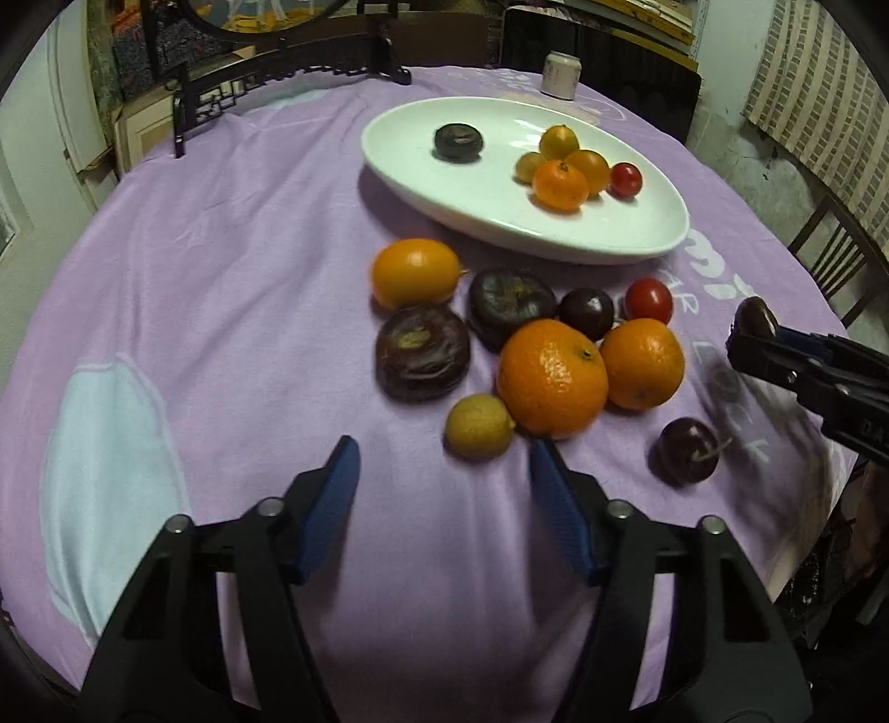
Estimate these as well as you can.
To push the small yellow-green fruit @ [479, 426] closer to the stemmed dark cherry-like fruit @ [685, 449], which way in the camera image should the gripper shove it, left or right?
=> Right
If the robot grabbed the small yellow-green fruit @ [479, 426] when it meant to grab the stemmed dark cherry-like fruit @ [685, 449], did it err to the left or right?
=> Left
